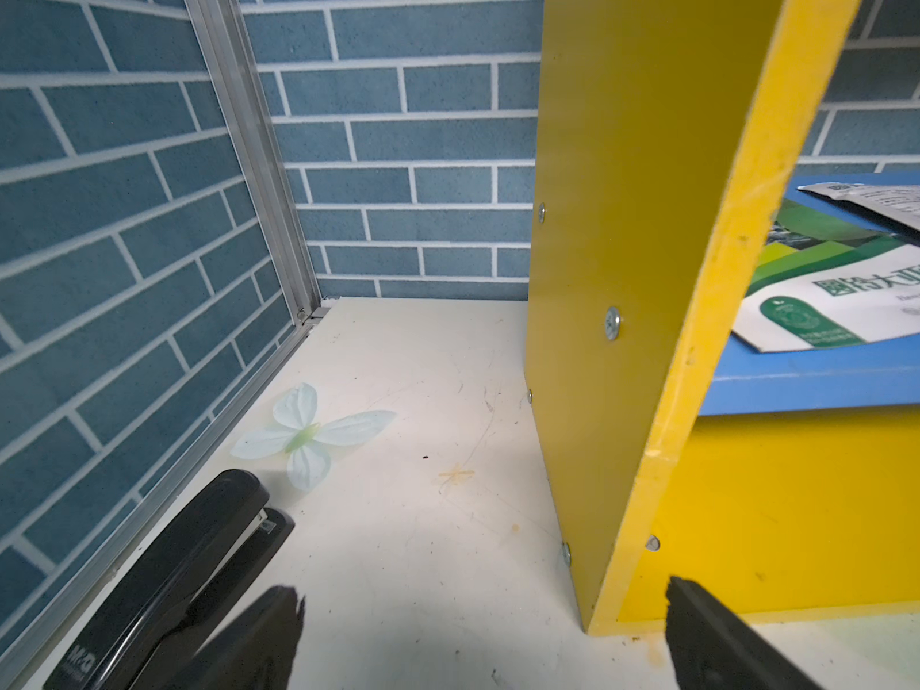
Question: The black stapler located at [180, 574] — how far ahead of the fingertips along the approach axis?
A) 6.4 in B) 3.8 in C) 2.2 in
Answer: C)

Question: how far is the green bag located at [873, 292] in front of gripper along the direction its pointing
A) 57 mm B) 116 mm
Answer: A)

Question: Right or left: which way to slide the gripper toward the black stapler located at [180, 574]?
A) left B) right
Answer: A)

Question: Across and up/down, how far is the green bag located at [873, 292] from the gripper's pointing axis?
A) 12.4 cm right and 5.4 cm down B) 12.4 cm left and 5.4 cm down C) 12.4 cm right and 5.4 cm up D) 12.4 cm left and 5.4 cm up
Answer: C)

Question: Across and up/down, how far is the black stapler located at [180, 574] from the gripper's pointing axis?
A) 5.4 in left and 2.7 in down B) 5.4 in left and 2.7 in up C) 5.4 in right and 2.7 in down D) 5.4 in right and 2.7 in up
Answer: A)

